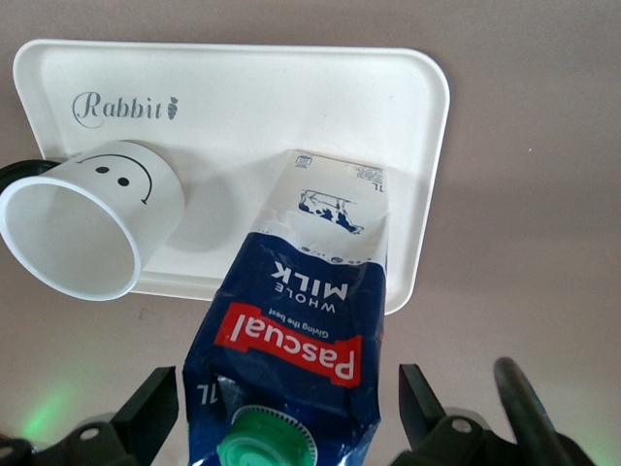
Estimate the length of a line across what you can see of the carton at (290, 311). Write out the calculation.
Actual size ≈ 7.2 cm
Opposite edges: (211, 304), (384, 320)
Size in pixels = √((384 − 211)² + (320 − 304)²) = 174 px
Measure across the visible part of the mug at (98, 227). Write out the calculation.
Actual size ≈ 9.4 cm
Opposite edges: (70, 159), (125, 293)
Size in pixels = √((125 − 70)² + (293 − 159)²) = 145 px
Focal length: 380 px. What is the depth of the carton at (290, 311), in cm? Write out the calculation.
Depth = focal length × actual size ÷ size in pixels = 380 × 7.2 ÷ 174 = 15.7 cm
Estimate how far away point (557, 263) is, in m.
0.300
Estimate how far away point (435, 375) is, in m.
0.386
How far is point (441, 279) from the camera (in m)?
0.323
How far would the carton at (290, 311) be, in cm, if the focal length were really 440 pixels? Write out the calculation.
Depth = focal length × actual size ÷ size in pixels = 440 × 7.2 ÷ 174 = 18.2 cm
